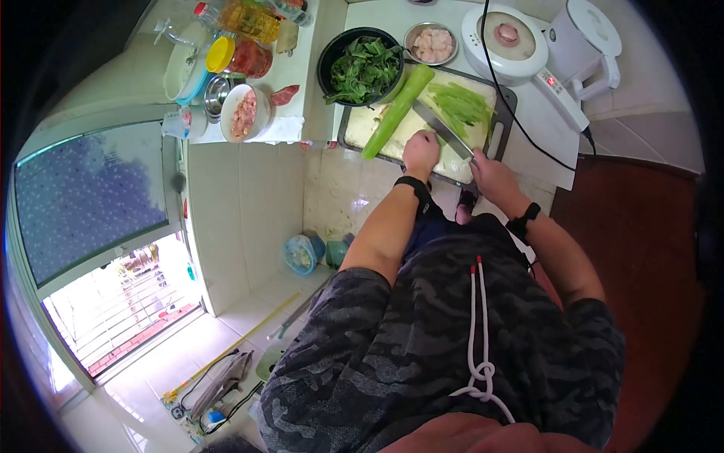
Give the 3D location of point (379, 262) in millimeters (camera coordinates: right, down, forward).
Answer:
(30, 45, 329)

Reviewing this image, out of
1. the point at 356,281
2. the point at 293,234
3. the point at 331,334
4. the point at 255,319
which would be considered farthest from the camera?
the point at 293,234

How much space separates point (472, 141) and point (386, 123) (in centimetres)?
21.2

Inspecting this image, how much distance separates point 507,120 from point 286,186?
1266 mm

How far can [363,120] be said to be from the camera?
0.56 meters

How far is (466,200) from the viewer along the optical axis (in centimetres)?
113.1

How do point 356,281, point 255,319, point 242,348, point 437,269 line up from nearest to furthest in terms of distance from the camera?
point 356,281 < point 437,269 < point 242,348 < point 255,319

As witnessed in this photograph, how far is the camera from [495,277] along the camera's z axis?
0.28 m

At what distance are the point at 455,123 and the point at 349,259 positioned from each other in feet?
1.31

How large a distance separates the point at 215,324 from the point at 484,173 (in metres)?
1.40

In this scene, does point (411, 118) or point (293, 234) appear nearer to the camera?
point (411, 118)

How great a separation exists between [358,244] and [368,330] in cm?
14.4

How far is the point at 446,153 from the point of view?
1.666 ft

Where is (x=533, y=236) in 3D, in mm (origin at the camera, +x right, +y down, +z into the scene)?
(312, 10, 325)

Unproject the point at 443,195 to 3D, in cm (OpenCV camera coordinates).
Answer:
(47.4, -19.2, 121.4)

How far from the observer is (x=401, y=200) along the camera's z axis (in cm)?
39.8

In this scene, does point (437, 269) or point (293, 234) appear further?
point (293, 234)

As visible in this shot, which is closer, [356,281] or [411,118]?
[356,281]

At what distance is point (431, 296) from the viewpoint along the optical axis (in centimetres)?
27.6

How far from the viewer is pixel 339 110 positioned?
578mm

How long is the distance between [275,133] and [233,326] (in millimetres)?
1129

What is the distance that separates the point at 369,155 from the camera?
0.56 metres

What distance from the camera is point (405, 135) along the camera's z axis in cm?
53.2
